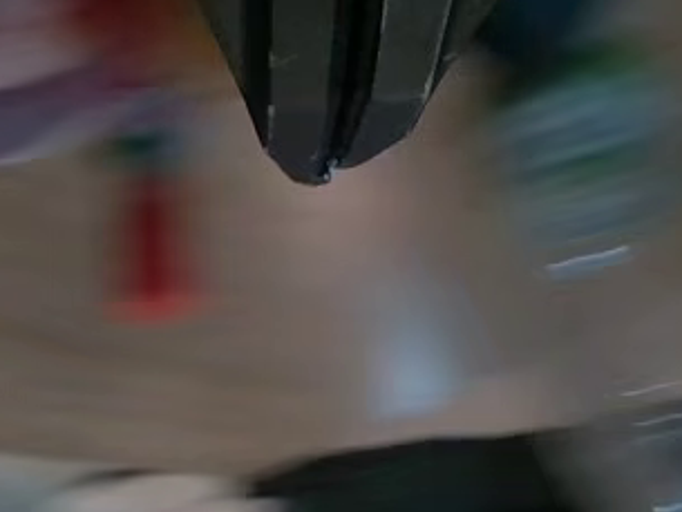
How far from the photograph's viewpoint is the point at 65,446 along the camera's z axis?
745 millimetres

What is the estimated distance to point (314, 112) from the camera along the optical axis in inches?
3.55

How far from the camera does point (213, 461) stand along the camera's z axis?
0.810m

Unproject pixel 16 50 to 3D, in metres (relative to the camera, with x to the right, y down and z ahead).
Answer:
(-0.079, -0.050, 0.213)

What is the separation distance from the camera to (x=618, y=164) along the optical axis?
1.073 ft

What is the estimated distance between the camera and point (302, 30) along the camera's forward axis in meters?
0.079

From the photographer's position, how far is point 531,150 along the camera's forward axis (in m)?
0.325

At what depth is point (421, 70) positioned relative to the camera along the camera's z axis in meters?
0.086

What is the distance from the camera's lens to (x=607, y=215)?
0.340m

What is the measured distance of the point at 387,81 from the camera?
3.40 inches
